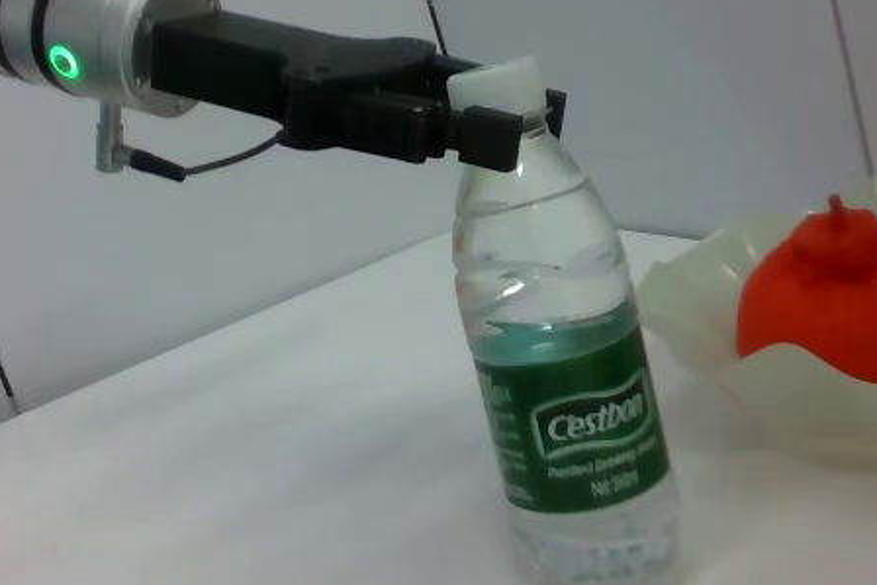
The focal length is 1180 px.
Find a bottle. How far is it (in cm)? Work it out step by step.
Position in the image: (547, 304)
Endpoints: (473, 348), (635, 311)
Apparent size = sqrt((635 - 473)**2 + (348 - 311)**2) = 166 px
Physical size ~ 5.6 cm
Distance from the camera = focal length * physical size / apparent size = 1180 * 5.6 / 166 = 39.8 cm
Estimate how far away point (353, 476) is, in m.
0.568
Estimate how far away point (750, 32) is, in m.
0.660
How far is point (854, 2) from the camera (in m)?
0.593
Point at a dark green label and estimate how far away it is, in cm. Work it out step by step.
Position in the image: (578, 431)
Endpoints: (553, 329), (593, 508)
Apparent size = sqrt((593 - 553)**2 + (508 - 329)**2) = 183 px
Physical size ~ 6.4 cm
Distance from the camera = focal length * physical size / apparent size = 1180 * 6.4 / 183 = 41.3 cm
